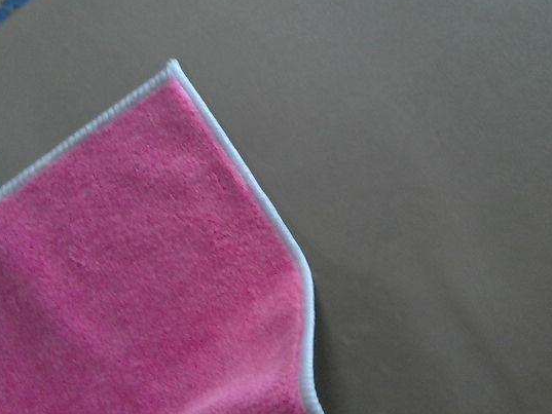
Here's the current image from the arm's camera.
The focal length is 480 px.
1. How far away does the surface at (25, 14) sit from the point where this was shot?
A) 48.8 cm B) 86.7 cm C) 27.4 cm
C) 27.4 cm
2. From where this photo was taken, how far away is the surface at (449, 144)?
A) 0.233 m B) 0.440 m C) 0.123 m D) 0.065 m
A) 0.233 m
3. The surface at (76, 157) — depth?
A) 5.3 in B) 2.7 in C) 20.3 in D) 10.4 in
D) 10.4 in
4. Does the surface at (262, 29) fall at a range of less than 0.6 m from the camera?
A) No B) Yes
B) Yes
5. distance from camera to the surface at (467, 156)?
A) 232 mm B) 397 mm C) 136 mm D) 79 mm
A) 232 mm
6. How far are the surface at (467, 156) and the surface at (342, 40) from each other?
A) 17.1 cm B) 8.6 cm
B) 8.6 cm
